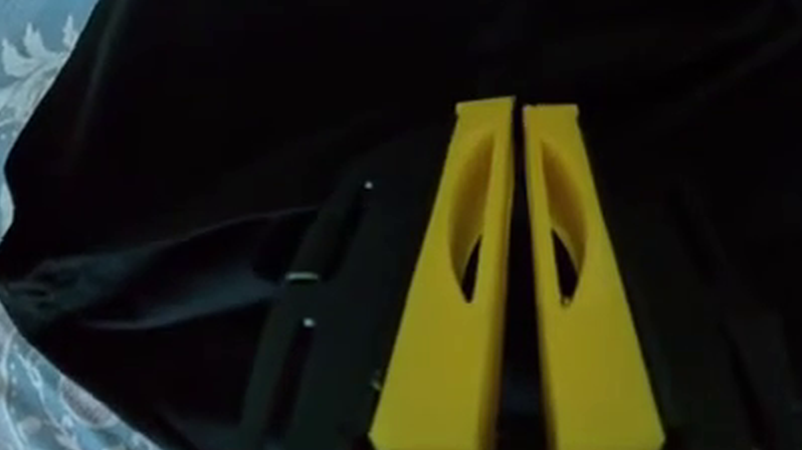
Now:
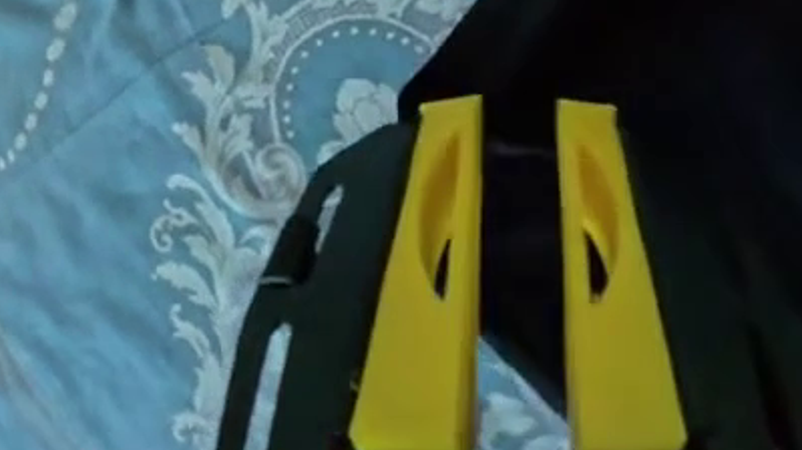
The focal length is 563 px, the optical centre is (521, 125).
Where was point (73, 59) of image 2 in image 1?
out of view
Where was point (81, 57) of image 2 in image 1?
out of view
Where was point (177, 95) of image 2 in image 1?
out of view
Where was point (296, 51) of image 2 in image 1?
out of view
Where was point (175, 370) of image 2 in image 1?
out of view
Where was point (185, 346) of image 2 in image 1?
out of view
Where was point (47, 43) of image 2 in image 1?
out of view
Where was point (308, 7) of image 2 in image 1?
out of view
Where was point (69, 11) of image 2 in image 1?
out of view
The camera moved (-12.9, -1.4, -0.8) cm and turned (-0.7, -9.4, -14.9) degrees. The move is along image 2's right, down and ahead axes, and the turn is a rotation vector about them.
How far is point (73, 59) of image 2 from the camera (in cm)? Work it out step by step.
In image 1: out of view, so can't triangulate
Estimated depth: about 25.9 cm
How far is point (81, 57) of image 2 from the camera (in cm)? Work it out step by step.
In image 1: out of view, so can't triangulate
Estimated depth: about 25.8 cm
